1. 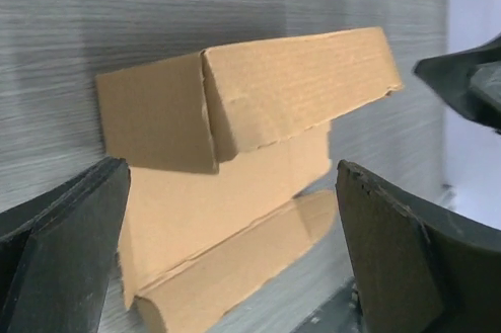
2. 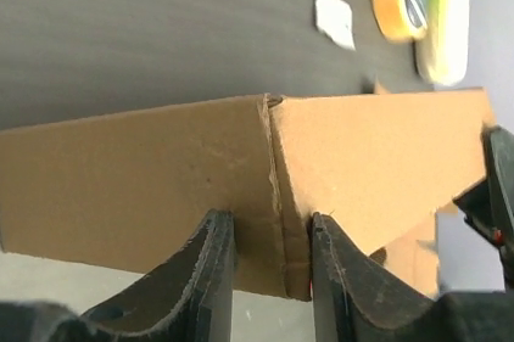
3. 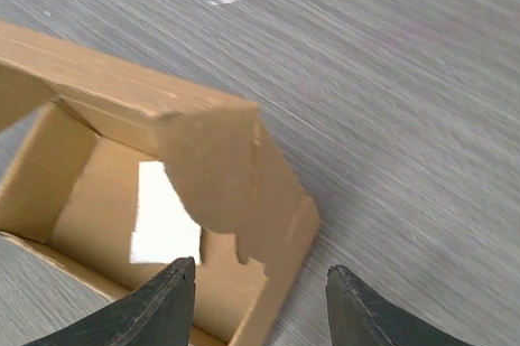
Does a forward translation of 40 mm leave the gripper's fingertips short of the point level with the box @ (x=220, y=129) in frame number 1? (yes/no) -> no
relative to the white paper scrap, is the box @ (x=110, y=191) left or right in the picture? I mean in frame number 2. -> left
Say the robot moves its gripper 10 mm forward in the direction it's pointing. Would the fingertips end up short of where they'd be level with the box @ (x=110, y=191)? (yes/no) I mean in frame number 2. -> yes
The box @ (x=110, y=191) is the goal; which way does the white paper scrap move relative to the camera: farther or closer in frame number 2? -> closer
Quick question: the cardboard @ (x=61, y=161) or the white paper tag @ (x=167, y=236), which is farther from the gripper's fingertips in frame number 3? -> the cardboard
